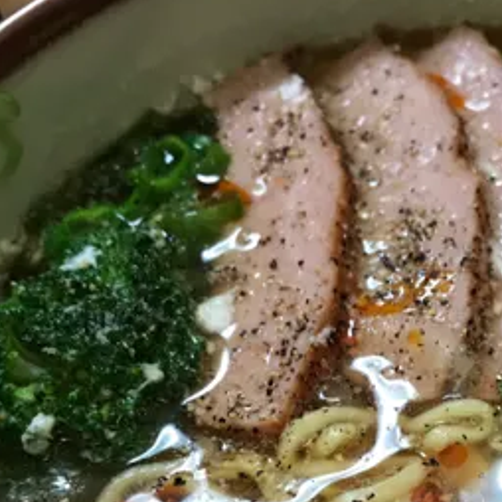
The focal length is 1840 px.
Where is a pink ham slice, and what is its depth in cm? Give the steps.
Position in the image: (275, 248)
Opposite edges: (263, 429), (283, 66)
Apparent size = sqrt((283 - 263)^2 + (429 - 66)^2) = 364 px
True size ≈ 5.7 cm
Distance from the camera = focal length * true size / apparent size = 1840 * 5.7 / 364 = 28.8 cm
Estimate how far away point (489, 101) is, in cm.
30.7
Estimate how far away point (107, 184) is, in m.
0.297
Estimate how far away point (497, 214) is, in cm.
29.5
